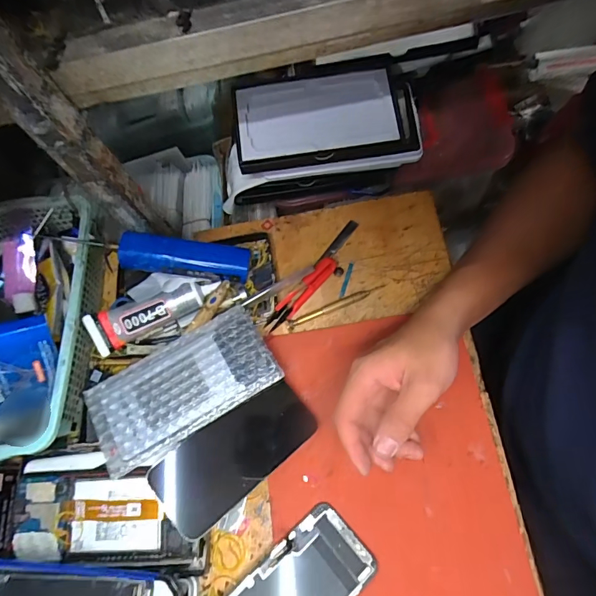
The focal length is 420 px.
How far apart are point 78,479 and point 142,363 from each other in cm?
11.3

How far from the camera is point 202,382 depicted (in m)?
0.392

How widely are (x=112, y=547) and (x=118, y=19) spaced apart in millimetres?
419

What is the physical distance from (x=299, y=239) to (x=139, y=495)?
0.298m

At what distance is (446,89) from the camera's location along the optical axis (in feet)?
1.652

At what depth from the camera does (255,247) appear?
47.8 centimetres

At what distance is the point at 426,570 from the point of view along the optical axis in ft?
1.122

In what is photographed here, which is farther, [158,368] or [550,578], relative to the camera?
[550,578]

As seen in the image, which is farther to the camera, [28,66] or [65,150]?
[65,150]

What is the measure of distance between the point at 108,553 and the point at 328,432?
0.699ft

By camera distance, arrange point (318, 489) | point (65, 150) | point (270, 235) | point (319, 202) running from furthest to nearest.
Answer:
point (319, 202) → point (270, 235) → point (318, 489) → point (65, 150)

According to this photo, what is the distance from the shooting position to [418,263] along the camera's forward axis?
44.4cm

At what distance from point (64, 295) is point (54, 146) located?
6.69 inches

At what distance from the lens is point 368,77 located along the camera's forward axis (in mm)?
455

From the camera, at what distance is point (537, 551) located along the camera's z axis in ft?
1.460

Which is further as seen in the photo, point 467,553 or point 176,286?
point 176,286

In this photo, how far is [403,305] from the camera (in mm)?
431

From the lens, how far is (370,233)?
46.6 cm

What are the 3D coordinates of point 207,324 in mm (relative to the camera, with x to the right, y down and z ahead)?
(-91, 27, 424)

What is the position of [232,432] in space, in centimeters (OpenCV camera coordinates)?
(-5.9, 12.1, 37.9)

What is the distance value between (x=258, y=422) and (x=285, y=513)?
0.269 feet

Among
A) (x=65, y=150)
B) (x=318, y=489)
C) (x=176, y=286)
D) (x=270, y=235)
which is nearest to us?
(x=65, y=150)

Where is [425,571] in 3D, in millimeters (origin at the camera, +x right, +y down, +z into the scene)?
(104, 222, 342)
